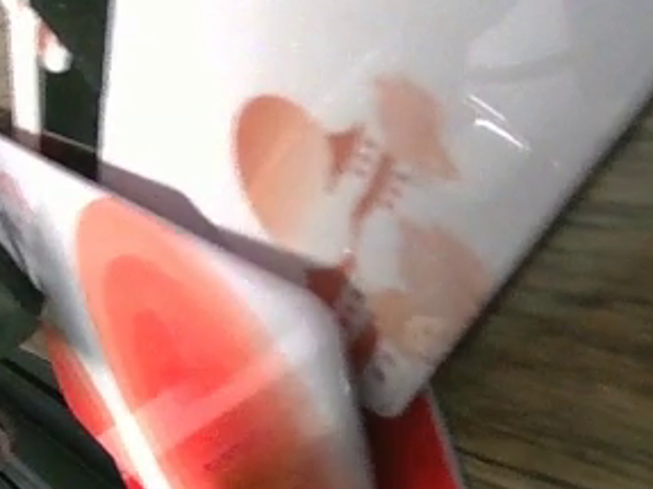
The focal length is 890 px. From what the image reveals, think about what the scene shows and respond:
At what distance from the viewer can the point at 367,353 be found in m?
0.063

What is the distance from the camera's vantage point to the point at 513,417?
57 millimetres

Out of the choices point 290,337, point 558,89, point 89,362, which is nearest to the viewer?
point 558,89

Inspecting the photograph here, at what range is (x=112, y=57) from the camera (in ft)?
0.254

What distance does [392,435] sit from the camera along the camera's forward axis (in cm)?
6.7

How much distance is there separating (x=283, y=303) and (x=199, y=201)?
0.014 m

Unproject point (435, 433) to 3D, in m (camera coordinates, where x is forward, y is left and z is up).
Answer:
(0.063, -0.008, -0.014)

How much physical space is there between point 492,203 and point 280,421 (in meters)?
0.034

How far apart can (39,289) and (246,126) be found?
0.072 metres

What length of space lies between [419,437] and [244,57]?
30 mm

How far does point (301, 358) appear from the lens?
67mm

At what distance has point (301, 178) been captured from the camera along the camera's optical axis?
0.202 ft

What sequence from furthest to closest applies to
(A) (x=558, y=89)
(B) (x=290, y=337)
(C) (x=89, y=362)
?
(C) (x=89, y=362), (B) (x=290, y=337), (A) (x=558, y=89)

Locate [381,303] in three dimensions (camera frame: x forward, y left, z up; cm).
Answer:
(6.0, -0.4, -0.4)

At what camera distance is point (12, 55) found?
0.319 feet

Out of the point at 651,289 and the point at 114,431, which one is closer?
the point at 651,289

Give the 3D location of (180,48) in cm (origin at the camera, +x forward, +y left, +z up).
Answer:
(6.8, 1.1, 1.5)

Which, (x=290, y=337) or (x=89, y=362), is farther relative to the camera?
(x=89, y=362)

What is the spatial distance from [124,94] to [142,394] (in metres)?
0.040

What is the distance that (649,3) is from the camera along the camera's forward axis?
37 millimetres

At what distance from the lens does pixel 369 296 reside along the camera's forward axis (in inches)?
2.38

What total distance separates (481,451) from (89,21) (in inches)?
1.93

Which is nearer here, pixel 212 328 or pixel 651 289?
pixel 651 289
